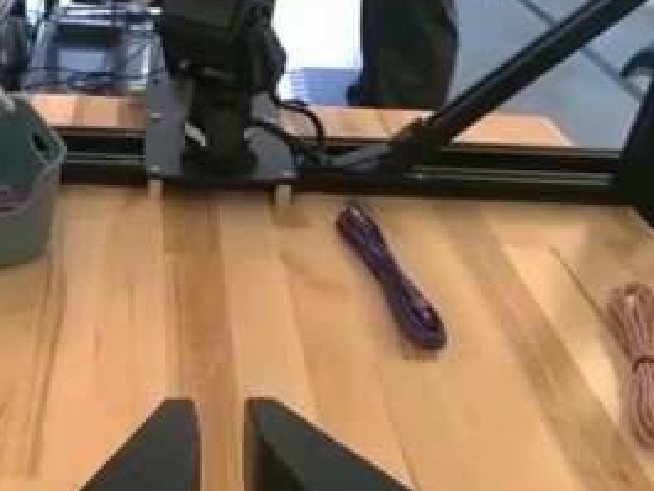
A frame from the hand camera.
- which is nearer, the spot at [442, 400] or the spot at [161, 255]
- The spot at [442, 400]
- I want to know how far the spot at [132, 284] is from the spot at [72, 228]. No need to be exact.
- 4 inches
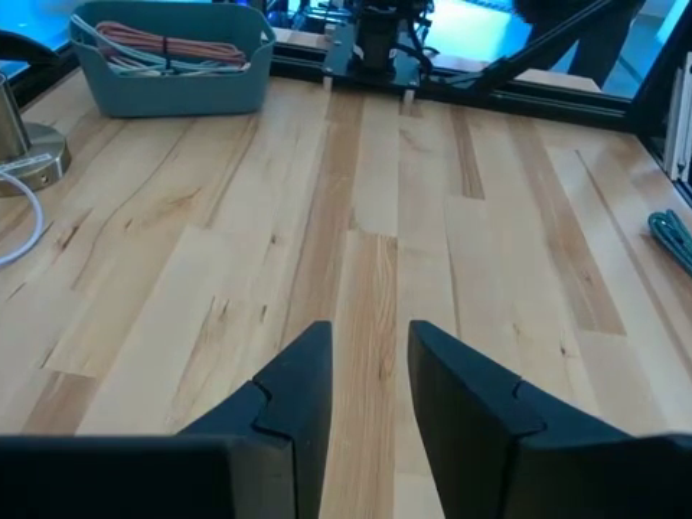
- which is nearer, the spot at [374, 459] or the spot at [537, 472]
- The spot at [537, 472]
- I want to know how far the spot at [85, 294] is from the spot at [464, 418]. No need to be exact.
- 15 inches
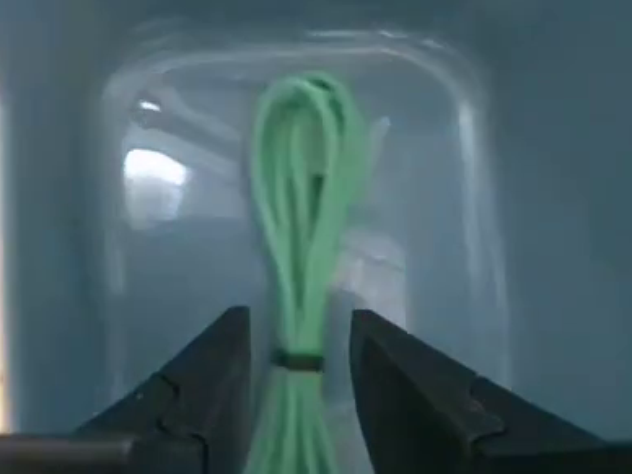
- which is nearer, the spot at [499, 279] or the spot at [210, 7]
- The spot at [210, 7]
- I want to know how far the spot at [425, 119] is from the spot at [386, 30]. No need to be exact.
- 1 inch
